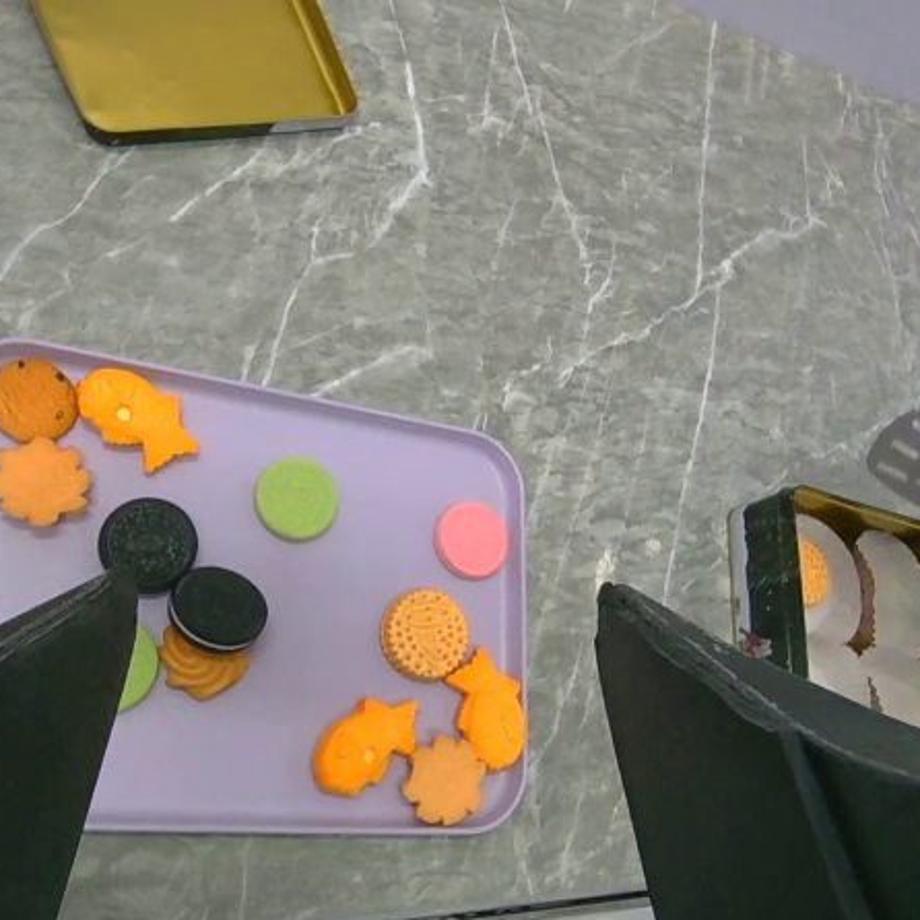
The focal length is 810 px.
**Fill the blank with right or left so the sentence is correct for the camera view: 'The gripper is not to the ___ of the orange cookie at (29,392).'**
left

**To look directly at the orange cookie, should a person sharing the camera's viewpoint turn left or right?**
left

